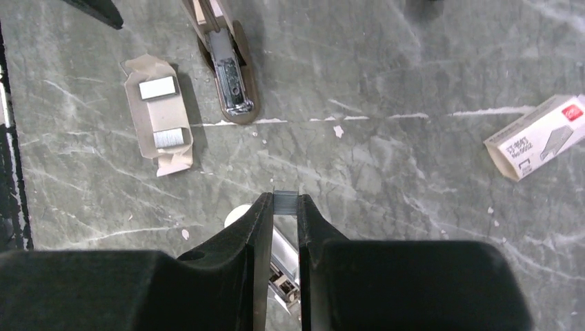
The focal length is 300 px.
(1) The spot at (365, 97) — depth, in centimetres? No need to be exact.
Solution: 21 cm
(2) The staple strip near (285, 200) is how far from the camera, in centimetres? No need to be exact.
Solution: 15 cm
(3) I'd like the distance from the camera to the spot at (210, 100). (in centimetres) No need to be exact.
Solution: 22 cm
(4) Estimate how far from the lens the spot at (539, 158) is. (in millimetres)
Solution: 186 mm
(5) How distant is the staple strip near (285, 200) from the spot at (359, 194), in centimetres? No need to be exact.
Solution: 9 cm
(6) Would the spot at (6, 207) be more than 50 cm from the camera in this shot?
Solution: nope
